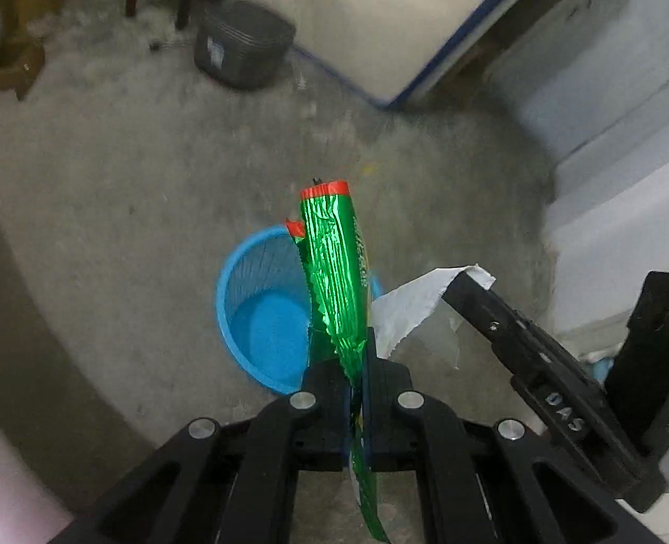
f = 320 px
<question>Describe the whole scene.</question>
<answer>A black gripper holds a shiny green wrapper with red ends above a round blue basket on a grey floor. A piece of white paper or similar thin material sticks out beside the wrapper, near another black gripper part on the right. A dark container stands in the background near a pale panel with a blue edge.</answer>
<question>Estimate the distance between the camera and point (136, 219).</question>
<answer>Depth: 57.9 cm.</answer>
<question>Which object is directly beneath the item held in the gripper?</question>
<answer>A round blue plastic basket is beneath the held item.</answer>
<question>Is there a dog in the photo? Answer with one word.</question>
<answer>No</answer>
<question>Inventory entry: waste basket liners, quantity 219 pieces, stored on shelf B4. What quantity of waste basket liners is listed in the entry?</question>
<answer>219 pieces</answer>
